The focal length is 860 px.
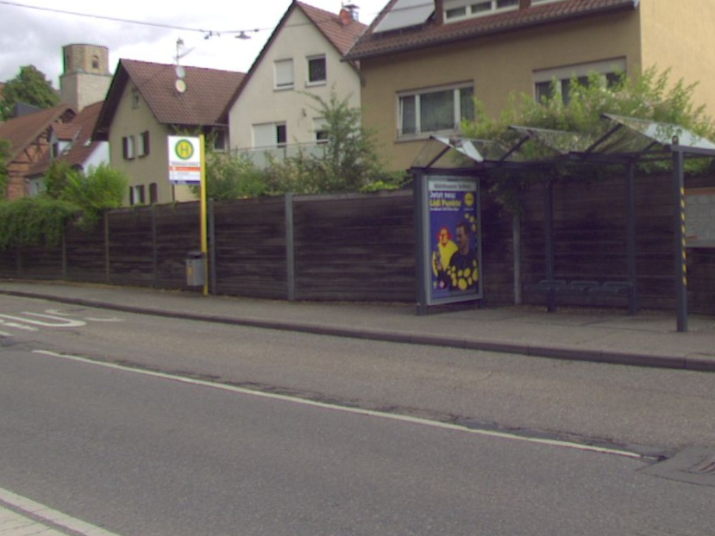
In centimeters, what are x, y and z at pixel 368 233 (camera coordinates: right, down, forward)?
(24, -63, 1595)

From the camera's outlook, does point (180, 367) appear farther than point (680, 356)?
Yes

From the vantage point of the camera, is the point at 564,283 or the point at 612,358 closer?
the point at 612,358

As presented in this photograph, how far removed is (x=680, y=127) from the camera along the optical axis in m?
12.0

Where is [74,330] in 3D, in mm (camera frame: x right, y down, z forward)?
(-4989, 1060, 16298)

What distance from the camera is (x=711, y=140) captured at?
40.9 feet

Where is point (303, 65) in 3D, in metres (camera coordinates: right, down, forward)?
(-2.27, -8.46, 37.27)

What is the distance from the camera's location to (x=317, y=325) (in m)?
13.7

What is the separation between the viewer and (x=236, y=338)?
14.0 m

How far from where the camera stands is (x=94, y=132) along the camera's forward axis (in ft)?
183

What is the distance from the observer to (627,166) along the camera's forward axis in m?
12.5

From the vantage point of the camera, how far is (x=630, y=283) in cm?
1227

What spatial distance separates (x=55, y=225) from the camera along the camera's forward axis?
26330 mm

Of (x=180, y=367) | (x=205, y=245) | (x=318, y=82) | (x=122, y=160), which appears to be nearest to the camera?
(x=180, y=367)

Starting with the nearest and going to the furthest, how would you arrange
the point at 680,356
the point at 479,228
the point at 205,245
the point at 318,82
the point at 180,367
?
the point at 680,356, the point at 180,367, the point at 479,228, the point at 205,245, the point at 318,82

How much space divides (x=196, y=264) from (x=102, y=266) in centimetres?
609

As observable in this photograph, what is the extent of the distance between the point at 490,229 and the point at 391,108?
1229cm

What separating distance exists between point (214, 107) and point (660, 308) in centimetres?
3587

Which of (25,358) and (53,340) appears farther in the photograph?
(53,340)

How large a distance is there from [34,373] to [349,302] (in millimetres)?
6288

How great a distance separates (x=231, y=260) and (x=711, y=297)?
1043 centimetres

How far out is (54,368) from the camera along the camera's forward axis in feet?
38.9

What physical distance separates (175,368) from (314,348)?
75.5 inches
